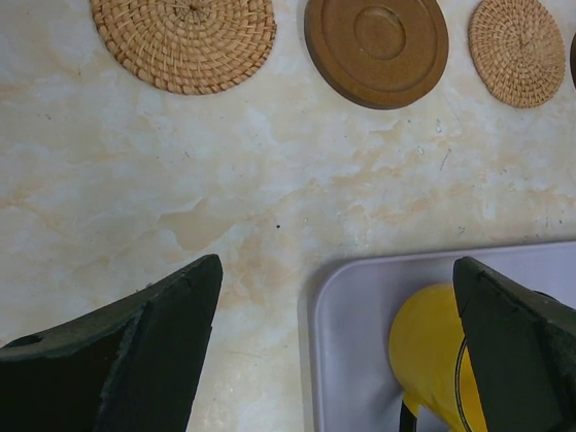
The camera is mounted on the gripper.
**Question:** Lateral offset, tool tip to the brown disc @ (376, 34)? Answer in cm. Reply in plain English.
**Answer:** That's 2.7 cm right.

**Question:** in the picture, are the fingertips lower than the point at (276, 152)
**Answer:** Yes.

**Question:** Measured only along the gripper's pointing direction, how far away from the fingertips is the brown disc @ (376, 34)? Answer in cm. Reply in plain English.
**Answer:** Around 20.2 cm to go.

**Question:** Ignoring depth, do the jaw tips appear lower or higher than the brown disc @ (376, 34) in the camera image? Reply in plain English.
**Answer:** In the camera image, the jaw tips appear lower than the brown disc @ (376, 34).

